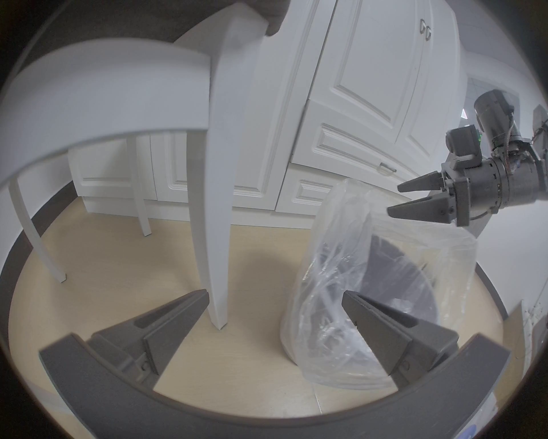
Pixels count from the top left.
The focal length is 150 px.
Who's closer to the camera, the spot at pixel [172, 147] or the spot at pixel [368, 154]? The spot at pixel [172, 147]
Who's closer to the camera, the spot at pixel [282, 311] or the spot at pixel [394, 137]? The spot at pixel [282, 311]
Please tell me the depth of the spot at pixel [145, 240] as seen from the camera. 37.6 cm
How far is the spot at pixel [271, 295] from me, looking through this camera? 35.7 cm
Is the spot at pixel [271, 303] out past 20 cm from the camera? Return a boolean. True
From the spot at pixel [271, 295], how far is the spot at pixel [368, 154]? 54.2 cm
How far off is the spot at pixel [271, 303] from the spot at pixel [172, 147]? 48.3 cm
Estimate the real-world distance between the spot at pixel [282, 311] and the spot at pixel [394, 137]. 69.6 cm
